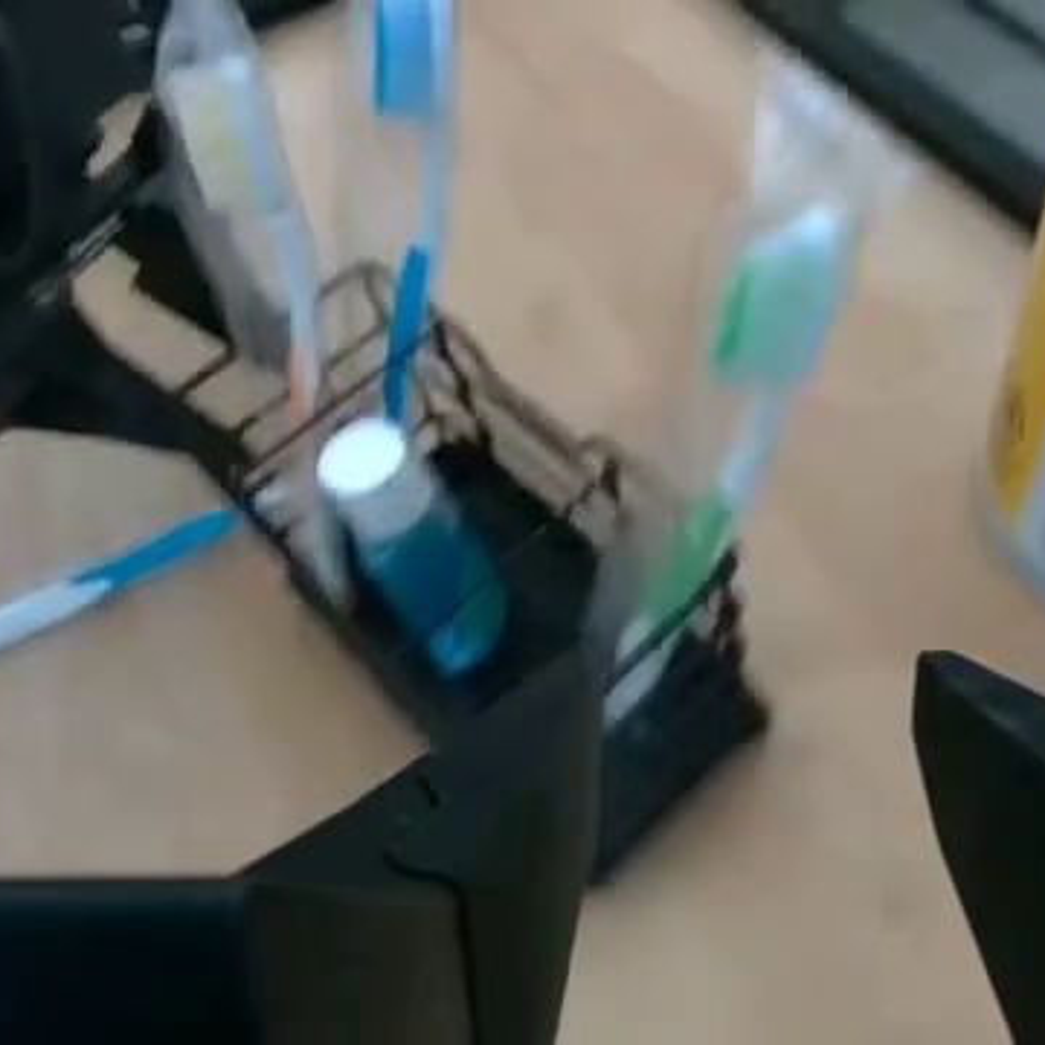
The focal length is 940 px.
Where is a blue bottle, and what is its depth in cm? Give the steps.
Position in the image: (425, 564)
Endpoints: (370, 573), (457, 515)
Span in the image = √((457 - 370)² + (573 - 515)²) = 105 px
Real span ≈ 2.7 cm
Depth = focal length · real span / span in the image = 940 · 2.7 / 105 = 24.2 cm
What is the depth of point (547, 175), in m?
0.45
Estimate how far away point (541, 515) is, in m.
0.33
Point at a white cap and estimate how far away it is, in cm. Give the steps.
Position in the image: (375, 477)
Endpoints: (343, 431), (406, 526)
Span in the image = √((406 - 343)² + (526 - 431)²) = 114 px
Real span ≈ 2.7 cm
Depth = focal length · real span / span in the image = 940 · 2.7 / 114 = 22.3 cm
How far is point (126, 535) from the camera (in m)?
0.36
